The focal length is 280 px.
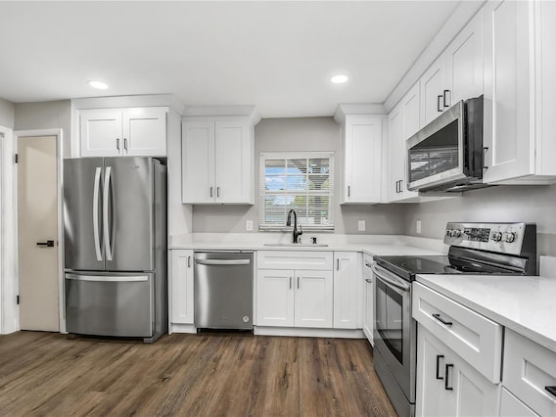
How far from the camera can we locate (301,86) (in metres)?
2.65

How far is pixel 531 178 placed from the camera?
1.23 meters

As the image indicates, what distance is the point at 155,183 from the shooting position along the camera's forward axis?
2.89m

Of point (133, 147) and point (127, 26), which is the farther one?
point (133, 147)

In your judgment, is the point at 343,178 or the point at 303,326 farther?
the point at 343,178

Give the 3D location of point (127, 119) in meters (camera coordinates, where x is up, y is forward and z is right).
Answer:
(0.94, 3.03, -1.59)

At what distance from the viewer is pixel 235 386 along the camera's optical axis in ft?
6.77

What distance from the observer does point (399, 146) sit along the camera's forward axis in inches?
105

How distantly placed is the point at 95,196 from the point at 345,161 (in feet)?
8.52

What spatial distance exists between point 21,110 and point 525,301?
454cm

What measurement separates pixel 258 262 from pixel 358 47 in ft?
6.91

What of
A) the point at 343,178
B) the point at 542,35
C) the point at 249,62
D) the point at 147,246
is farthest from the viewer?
the point at 343,178

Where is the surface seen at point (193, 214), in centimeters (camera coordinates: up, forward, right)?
(-8, 361, -107)

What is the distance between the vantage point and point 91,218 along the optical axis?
2871 millimetres

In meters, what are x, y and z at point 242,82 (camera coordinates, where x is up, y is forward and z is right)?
(1.16, 2.61, -0.33)

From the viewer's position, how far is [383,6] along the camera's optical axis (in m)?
1.62

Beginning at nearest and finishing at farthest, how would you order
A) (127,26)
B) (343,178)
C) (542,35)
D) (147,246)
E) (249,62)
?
1. (542,35)
2. (127,26)
3. (249,62)
4. (147,246)
5. (343,178)

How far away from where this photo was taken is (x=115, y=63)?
2.33 metres

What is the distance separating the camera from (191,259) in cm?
300

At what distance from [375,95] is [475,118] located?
1498 millimetres

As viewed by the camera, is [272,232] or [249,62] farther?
[272,232]

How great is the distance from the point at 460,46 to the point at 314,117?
6.32 feet

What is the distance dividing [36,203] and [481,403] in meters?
4.04
